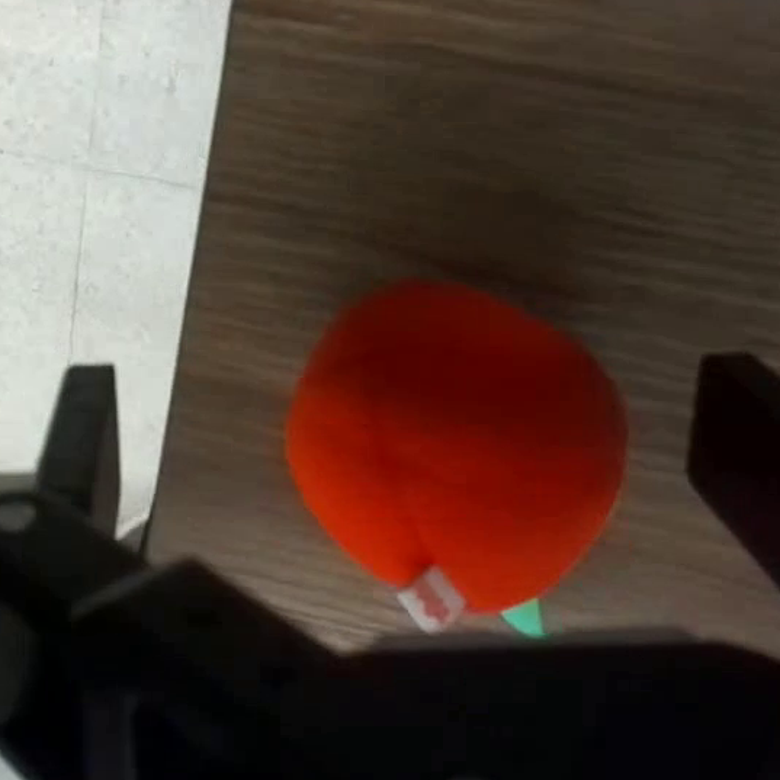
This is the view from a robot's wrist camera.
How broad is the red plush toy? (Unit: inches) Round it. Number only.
2
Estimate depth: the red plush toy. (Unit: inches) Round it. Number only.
6
